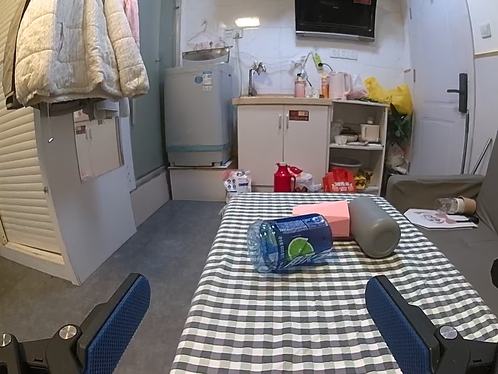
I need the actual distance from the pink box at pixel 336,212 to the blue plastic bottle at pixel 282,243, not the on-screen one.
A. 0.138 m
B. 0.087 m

A. 0.138 m

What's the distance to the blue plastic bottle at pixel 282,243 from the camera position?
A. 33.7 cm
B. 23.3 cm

A. 33.7 cm

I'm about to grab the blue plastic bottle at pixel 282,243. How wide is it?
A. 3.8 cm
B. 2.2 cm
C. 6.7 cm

C. 6.7 cm

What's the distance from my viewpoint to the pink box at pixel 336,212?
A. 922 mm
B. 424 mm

B. 424 mm

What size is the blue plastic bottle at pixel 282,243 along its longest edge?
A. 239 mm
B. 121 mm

B. 121 mm

